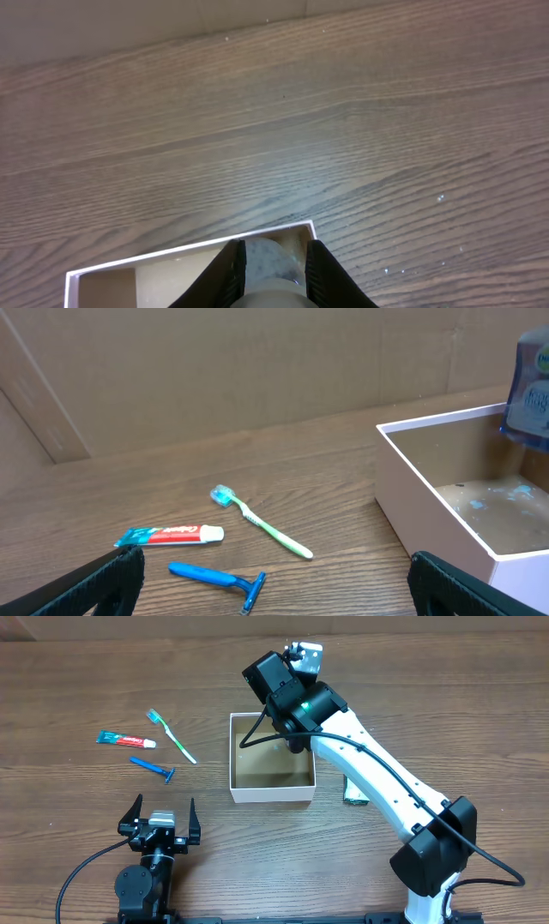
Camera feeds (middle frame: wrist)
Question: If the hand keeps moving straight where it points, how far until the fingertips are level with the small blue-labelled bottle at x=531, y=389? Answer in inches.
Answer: 6.5 inches

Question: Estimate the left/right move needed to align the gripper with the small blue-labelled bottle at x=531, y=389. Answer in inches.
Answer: 8.5 inches right

